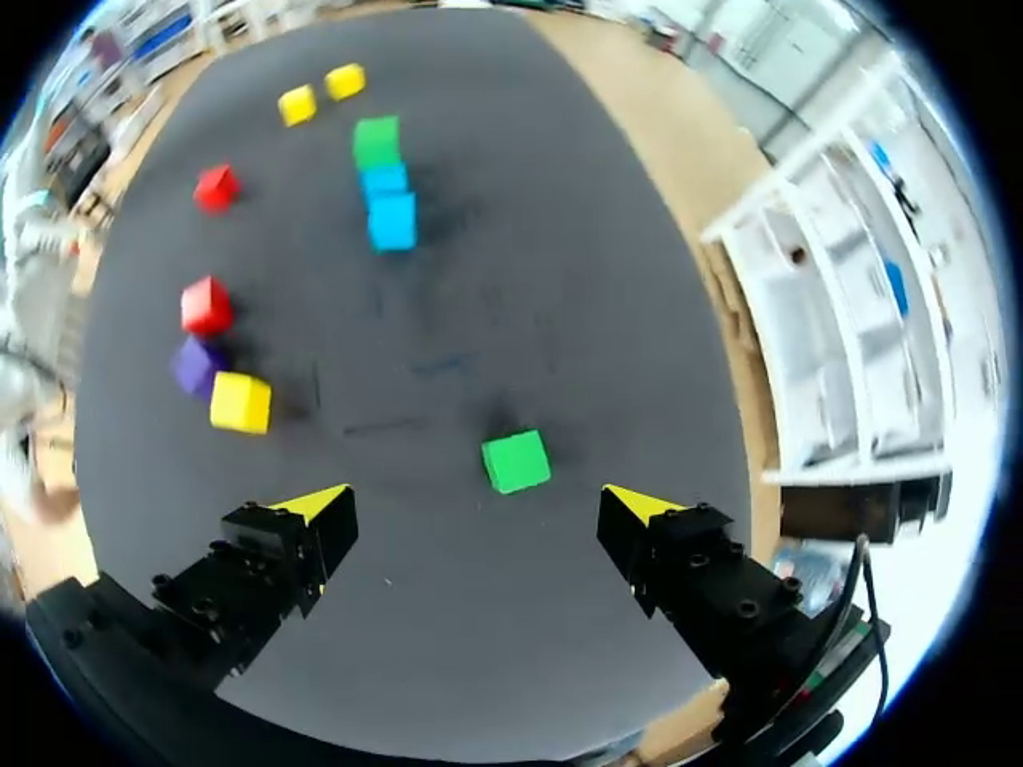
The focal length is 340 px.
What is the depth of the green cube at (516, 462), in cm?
18.9
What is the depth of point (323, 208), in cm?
23.0
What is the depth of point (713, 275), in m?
1.185
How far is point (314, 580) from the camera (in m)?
0.068
